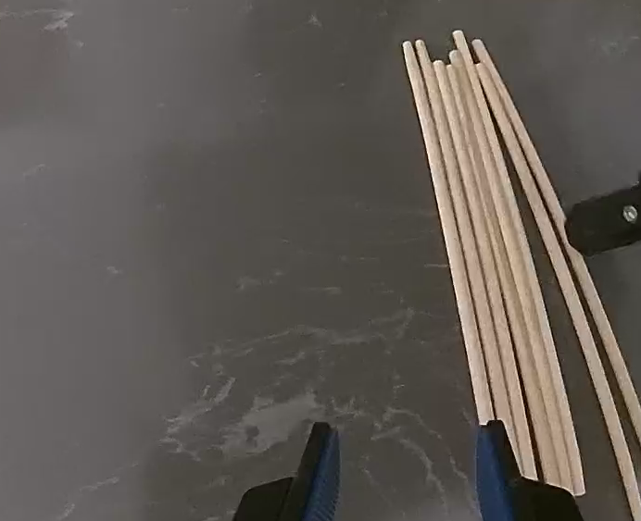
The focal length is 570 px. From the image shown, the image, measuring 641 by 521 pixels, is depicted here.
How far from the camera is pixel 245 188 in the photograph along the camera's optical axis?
19.0 centimetres

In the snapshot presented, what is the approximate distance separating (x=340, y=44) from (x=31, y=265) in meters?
0.144

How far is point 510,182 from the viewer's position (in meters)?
0.209

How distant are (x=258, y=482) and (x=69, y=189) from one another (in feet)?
0.367

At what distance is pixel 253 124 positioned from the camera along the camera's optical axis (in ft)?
0.657

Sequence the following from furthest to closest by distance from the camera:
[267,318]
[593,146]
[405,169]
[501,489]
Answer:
[593,146]
[405,169]
[267,318]
[501,489]

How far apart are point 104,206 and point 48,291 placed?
3.3 cm

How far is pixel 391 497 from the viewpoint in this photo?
16.0cm

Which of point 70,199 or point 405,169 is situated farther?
point 405,169

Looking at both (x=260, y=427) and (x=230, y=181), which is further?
(x=230, y=181)

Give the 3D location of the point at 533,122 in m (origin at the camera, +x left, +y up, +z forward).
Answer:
(-0.089, 0.060, 0.227)

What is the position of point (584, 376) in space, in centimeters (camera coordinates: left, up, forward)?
(-9.4, -4.1, 18.6)

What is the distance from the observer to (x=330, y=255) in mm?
186

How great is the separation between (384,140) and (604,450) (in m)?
0.139

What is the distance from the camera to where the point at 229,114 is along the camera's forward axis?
20.0 centimetres

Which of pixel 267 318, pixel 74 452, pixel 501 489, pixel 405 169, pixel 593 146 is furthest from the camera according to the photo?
pixel 593 146

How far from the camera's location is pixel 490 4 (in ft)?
0.829

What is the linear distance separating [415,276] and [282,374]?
55mm

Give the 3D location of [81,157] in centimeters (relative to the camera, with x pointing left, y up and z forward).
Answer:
(8.3, 3.6, 18.3)

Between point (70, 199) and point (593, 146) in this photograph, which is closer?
point (70, 199)

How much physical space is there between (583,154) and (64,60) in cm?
21.7

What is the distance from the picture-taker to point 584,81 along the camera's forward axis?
246 millimetres

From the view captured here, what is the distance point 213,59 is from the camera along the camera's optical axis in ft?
0.683
